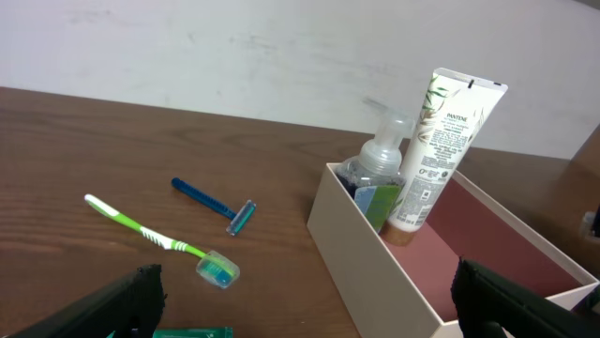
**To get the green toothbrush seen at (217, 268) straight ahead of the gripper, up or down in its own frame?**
Down.

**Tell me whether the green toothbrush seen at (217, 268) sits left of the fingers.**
Yes.

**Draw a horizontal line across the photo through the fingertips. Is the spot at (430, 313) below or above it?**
Below.

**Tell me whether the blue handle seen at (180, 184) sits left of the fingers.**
Yes.

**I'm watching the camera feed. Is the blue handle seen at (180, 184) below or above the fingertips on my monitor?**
Above.

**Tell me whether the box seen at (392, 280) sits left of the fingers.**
No.

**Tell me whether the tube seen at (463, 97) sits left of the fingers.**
No.

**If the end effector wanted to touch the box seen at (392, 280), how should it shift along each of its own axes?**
Right by 67 mm, down by 101 mm and forward by 96 mm.

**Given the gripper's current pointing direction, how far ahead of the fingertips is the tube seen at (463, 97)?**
228 mm.

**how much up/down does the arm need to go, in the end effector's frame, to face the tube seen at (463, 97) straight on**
Up by 6 mm.

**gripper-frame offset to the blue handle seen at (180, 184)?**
Left by 153 mm, down by 111 mm and forward by 263 mm.

